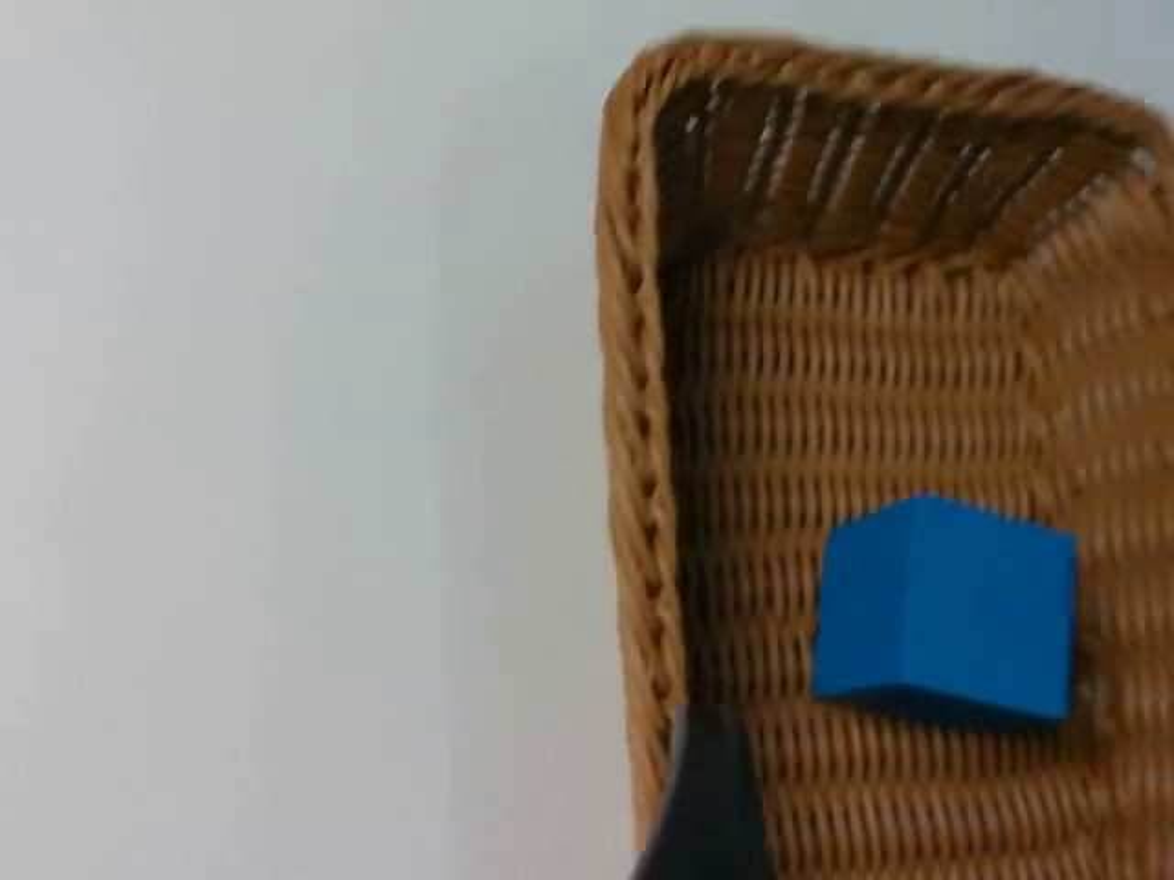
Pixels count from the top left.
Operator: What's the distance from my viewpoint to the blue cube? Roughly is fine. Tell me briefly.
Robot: Approximately 0.30 m.
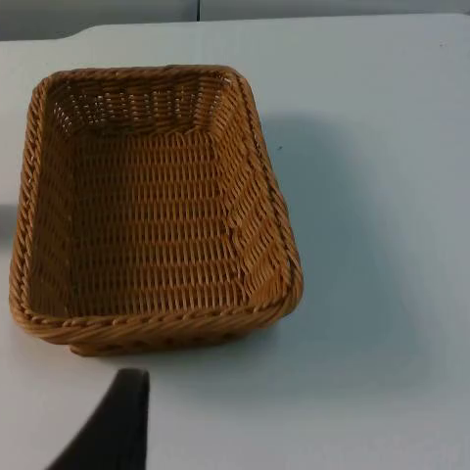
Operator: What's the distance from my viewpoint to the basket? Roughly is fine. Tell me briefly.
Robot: Approximately 0.55 m.
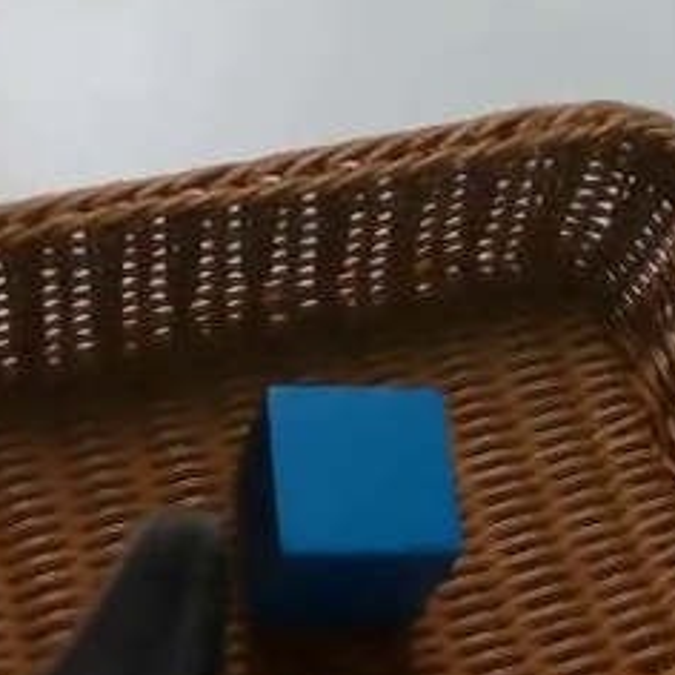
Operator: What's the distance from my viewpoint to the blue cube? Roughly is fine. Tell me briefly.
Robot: Approximately 0.47 m.
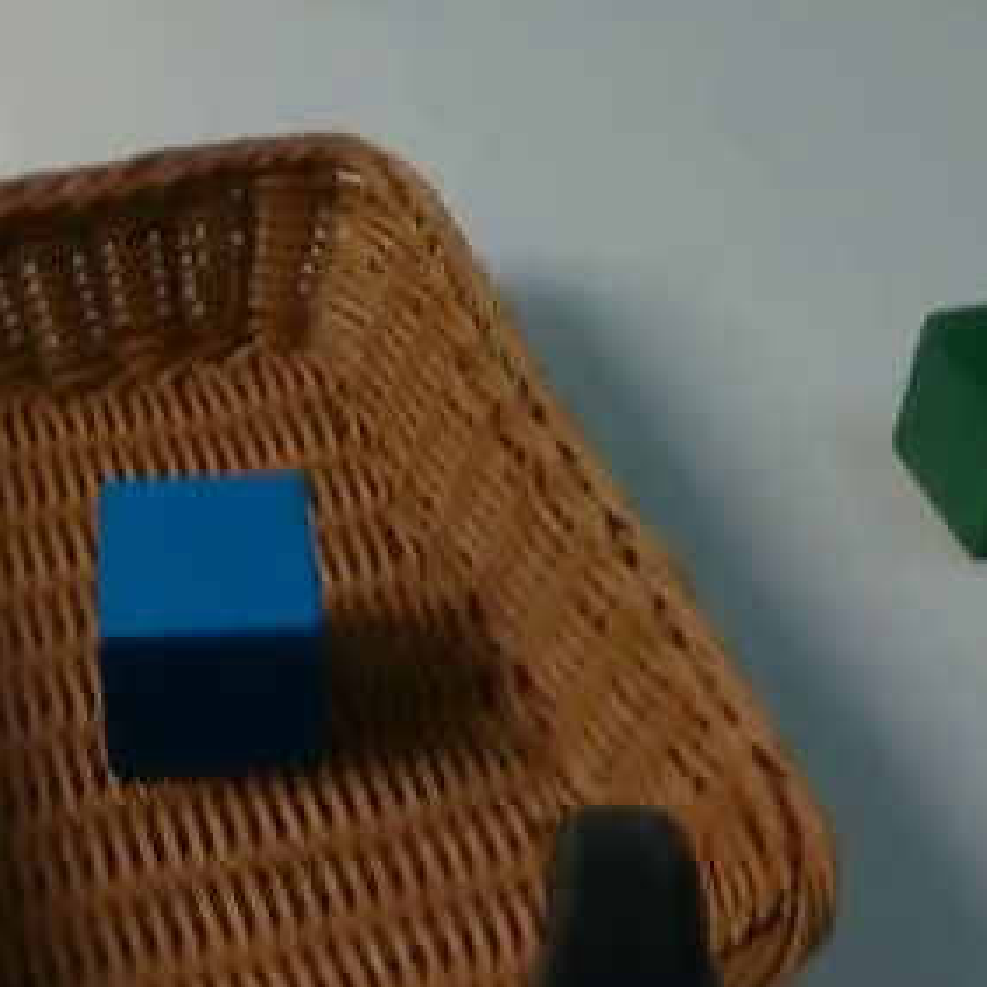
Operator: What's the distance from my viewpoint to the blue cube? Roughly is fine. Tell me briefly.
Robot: Approximately 0.47 m.
